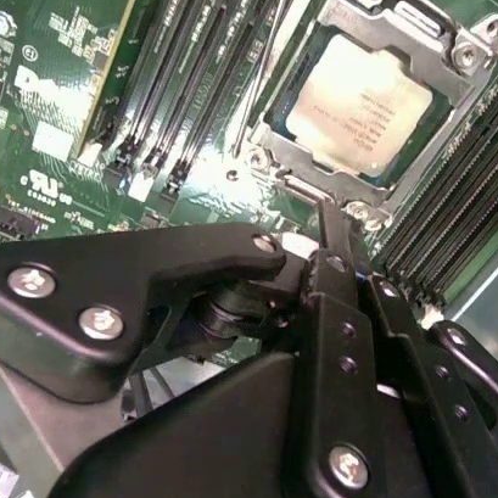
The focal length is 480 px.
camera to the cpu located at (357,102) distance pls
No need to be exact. about 7 inches
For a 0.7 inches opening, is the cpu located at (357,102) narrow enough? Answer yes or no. no
